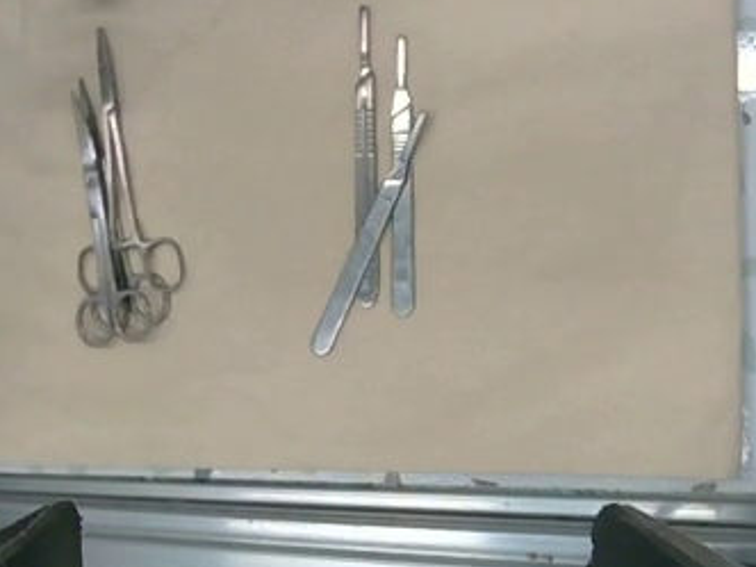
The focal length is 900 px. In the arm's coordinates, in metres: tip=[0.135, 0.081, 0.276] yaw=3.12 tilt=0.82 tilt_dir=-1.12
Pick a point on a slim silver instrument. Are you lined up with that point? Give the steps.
Slim silver instrument: pixel (388, 196)
Spot straight below the gripper: (613, 363)
Error right in the image ≈ -0.106 m
Error up in the image ≈ 0.073 m
Image right, in the arm's axes = (cos(yaw), sin(yaw)) = (cos(3.12), sin(3.12)) = (-1.000, 0.022)
Image up, in the arm's axes = (-sin(yaw), cos(yaw)) = (-0.022, -1.000)
Move = error right * image right + error up * image up = -0.106 * (-1.000, 0.022) + 0.073 * (-0.022, -1.000) = (0.104, -0.075) m
Target = tip + move = (0.135, 0.081) + (0.104, -0.075) = (0.239, 0.006) m
Distance to move = sqrt(0.104^2 + (-0.075)^2) = 0.128 m
Lined up (within 0.02 m)? 0.128 >= 0.02, so no
